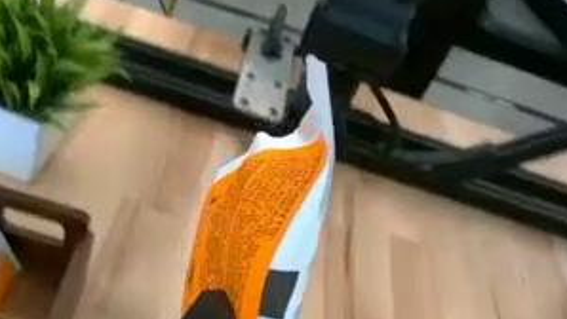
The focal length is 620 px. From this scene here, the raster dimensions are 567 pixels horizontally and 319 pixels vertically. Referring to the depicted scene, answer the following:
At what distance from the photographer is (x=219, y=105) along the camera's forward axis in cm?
60.7

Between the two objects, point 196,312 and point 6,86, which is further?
point 6,86

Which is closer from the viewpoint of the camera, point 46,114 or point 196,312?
point 196,312

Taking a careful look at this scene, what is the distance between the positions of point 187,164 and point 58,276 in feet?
0.603

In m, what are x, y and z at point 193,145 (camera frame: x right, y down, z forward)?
(-0.085, -0.013, 0.571)

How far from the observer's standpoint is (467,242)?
0.599 m

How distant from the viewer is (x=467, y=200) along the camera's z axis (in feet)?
2.111

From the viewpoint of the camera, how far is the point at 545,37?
91.9 centimetres

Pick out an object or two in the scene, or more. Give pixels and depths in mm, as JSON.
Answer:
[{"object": "orange-red tea sachet", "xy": [267, 219], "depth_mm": 99}, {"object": "small green potted plant", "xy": [19, 57], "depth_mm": 397}]

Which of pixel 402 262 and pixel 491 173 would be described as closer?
pixel 402 262

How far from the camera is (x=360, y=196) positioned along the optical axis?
0.598m

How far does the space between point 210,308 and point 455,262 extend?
50.3 centimetres

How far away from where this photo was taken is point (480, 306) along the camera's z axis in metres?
0.536

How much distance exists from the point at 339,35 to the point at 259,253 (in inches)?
15.25

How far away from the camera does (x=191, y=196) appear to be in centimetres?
51.5

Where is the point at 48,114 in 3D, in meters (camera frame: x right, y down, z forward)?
(-0.165, -0.032, 0.419)

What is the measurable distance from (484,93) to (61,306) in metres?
2.155

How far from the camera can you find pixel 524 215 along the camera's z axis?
0.650 meters
